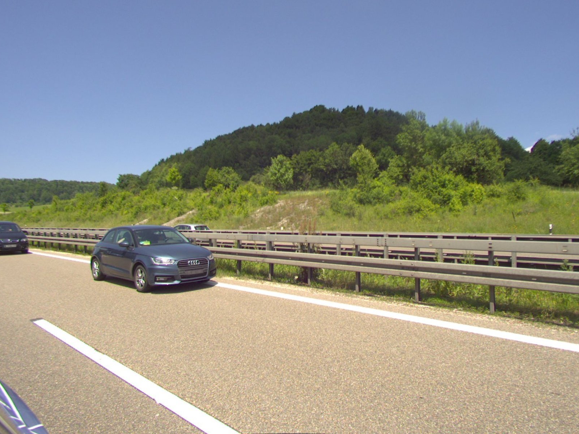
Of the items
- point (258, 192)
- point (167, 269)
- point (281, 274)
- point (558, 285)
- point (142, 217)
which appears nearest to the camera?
point (558, 285)

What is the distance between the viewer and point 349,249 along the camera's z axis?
381 inches

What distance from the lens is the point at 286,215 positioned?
43.9 metres

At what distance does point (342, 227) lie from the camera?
35012 millimetres

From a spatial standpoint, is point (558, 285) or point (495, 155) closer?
point (558, 285)

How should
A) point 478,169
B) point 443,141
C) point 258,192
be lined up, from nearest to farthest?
point 478,169 → point 443,141 → point 258,192

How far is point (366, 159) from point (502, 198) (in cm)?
1574

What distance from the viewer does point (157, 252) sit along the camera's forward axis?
8.14 metres

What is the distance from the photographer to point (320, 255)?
7984 mm

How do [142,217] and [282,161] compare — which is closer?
[282,161]

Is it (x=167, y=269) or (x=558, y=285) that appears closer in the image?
(x=558, y=285)

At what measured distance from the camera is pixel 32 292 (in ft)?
25.9

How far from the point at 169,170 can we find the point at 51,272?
67.7 metres

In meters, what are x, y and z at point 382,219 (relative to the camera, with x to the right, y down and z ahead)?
(8.68, 0.20, 33.54)

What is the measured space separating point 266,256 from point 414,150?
2093 inches

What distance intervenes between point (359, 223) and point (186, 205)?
1467 inches

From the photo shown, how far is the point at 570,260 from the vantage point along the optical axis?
21.1ft

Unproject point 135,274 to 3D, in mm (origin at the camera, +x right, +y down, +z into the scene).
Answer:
(-3390, 1222, 7974)

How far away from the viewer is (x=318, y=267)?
8.10m

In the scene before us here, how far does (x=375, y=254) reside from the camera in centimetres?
888

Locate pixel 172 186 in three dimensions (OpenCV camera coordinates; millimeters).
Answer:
(-24483, -6306, 75893)

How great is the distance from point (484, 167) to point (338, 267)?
146 feet

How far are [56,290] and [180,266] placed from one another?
9.05 feet
